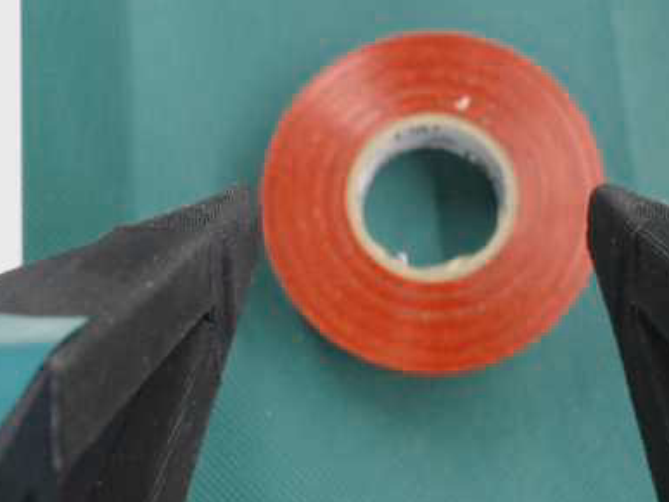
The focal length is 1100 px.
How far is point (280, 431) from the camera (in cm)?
23.8
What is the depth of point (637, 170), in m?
0.253
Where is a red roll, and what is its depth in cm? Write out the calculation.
Location: (462, 94)
Edge pixels: (407, 370), (451, 34)
Size in the image = √((451 − 407)² + (370 − 34)²) = 339 px
True size ≈ 7.3 cm
Depth = focal length × true size / size in the image = 1100 × 7.3 / 339 = 23.7 cm
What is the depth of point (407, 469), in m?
0.236
